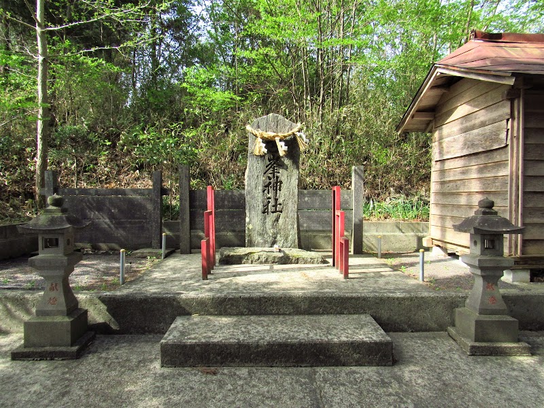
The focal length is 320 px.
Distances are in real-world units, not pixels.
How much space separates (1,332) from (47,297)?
3.55 ft

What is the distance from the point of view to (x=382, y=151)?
10000 millimetres

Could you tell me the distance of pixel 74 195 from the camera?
22.4ft

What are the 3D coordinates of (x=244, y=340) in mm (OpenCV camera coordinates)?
(-257, 1271, 2982)

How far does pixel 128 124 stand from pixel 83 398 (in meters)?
10.7

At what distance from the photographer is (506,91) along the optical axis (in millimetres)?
4516

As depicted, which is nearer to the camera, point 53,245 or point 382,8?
point 53,245

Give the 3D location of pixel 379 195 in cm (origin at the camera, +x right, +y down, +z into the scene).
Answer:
(332, -26, 992)

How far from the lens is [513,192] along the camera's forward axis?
14.6 feet

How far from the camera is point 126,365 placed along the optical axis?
300 cm

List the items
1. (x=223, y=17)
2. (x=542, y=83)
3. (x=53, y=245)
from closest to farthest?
(x=53, y=245)
(x=542, y=83)
(x=223, y=17)

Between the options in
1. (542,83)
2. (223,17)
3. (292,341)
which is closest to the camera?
(292,341)

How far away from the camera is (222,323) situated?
11.1 feet

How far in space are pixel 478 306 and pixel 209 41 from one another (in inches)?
551

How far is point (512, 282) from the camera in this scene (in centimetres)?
455

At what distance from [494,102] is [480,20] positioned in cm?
1011

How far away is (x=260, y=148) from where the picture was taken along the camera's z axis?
548cm

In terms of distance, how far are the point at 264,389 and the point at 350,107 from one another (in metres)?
9.41

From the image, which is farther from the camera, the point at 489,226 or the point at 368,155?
the point at 368,155

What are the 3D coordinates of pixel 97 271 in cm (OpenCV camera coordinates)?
(-291, 113, 534)

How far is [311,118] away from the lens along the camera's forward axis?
10.5m

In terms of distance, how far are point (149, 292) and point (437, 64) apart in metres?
5.65

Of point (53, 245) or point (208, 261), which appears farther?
point (208, 261)
